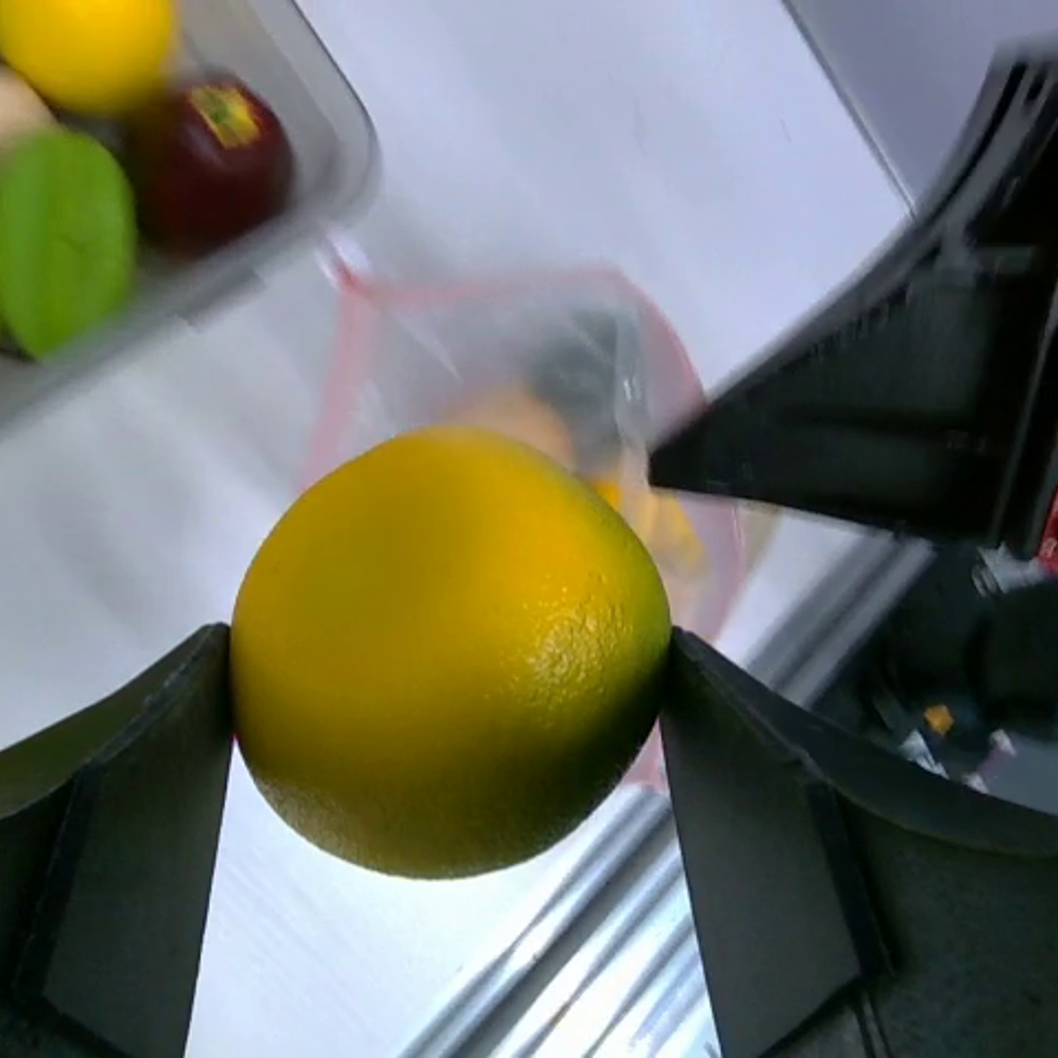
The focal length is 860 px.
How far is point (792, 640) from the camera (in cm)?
54.8
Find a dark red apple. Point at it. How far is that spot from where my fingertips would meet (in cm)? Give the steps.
Where the fingertips would meet: at (457, 648), depth ≈ 14.9 cm
Dark red apple: at (212, 159), depth ≈ 34.5 cm
Forward = object depth - fingertip depth = 34.5 - 14.9 = 19.6 cm
Right of the fingertips ≈ -10.1 cm
Down from the fingertips ≈ -17.2 cm
Distance = √(forward² + right² + down²) = √(19.6² + (-10.1)² + (-17.2)²) = 28.0 cm
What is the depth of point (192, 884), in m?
0.114
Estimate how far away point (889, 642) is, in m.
0.555
